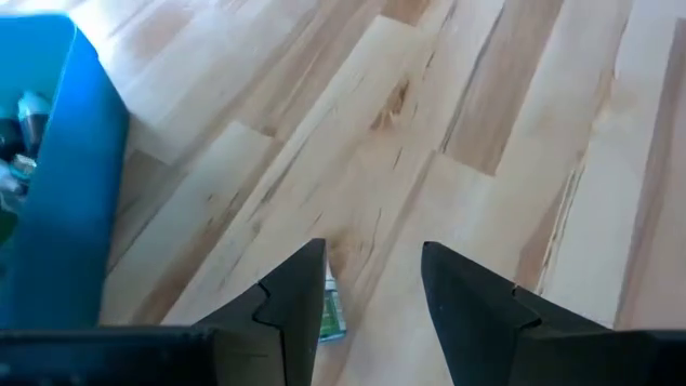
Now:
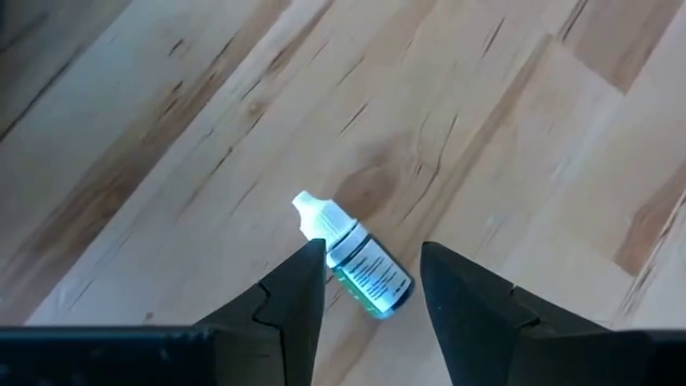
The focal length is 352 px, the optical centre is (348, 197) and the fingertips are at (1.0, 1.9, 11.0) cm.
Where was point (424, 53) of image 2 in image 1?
[355, 176]
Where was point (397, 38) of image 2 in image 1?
[337, 171]
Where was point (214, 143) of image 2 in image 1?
[234, 248]
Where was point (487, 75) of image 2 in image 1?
[397, 181]
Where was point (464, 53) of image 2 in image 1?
[380, 172]
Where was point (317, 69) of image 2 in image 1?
[291, 197]
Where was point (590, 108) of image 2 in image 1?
[471, 189]
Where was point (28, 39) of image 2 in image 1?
[130, 209]
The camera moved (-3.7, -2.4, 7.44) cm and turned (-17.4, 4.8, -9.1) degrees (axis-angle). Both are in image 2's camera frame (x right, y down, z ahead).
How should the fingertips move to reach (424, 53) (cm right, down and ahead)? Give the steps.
In image 1: (355, 176)
Lens distortion: small
With the camera's turn undone = (355, 176) rotated by (17.4, -4.8, 9.1) degrees = (337, 63)
Shift in x = 337 - 424 = -87 px
Pixels from centre = 337 - 348 = -11 px
Depth = (focal length * move right - pixels from centre * move ahead) / shift = (352 * (-3.7) - (-11) * 7.44) / (-87) = (-1302.4 - (-81.84)) / (-87) = -1220.56 / (-87) = 14.0 cm
Right of the camera = (x - centre x) * depth / focal length = (424 - 348) * 14.0 / 352 = 3.0 cm
Down from the camera = (y - centre y) * depth / focal length = (53 - 197) * 14.0 / 352 = -5.7 cm
Offset = (right, down, depth) - fingertips = (3.0, -5.7, 14.0) - (1.0, 1.9, 11.0) = (2.0, -7.6, 3.0) cm
Between the fingers? no
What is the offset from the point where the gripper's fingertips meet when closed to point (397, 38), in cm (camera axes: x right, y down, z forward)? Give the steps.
In image 1: (337, 171)
Lens distortion: small
With the camera's turn undone = (337, 171) rotated by (17.4, -4.8, 9.1) degrees = (319, 53)
Shift in x = 319 - 397 = -78 px
Pixels from centre = 319 - 348 = -29 px
Depth = (focal length * move right - pixels from centre * move ahead) / shift = (352 * (-3.7) - (-29) * 7.44) / (-78) = (-1302.4 - (-215.76)) / (-78) = -1086.64 / (-78) = 13.9 cm
Right of the camera = (x - centre x) * depth / focal length = (397 - 348) * 13.9 / 352 = 1.9 cm
Down from the camera = (y - centre y) * depth / focal length = (38 - 197) * 13.9 / 352 = -6.3 cm
Offset = (right, down, depth) - fingertips = (1.9, -6.3, 13.9) - (1.0, 1.9, 11.0) = (0.9, -8.2, 2.9) cm
Between the fingers? no
